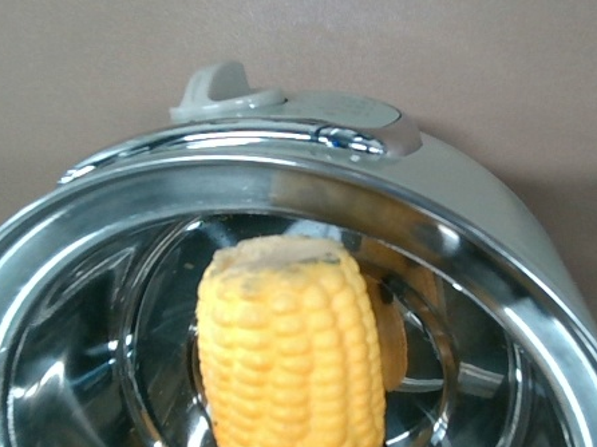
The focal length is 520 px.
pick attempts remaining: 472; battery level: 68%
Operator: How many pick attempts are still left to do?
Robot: There are 472 pick attempts remaining.
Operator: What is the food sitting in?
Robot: The yellow corn is in a round, shiny metal bowl or pot.
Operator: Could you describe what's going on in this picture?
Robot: A piece of yellow corn on the cob stands in a shiny, round metal bowl or pot. Behind the rim is a pale, rounded appliance with a knob-like part on top and chrome trim. The background is a plain brownish surface.
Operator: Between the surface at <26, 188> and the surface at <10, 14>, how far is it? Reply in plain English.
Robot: The actual distance between the surface at <10, 14> and the surface at <26, 188> is close to 9.0 centimeters.
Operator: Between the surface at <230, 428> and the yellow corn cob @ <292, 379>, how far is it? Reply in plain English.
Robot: The actual distance between the yellow corn cob @ <292, 379> and the surface at <230, 428> is close to 2.2 centimeters.
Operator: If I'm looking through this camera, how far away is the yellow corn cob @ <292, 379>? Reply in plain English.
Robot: Measured from the camera, the yellow corn cob @ <292, 379> is 11.8 centimeters away.
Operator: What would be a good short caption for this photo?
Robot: A piece of corn on the cob in a shiny metal bowl.
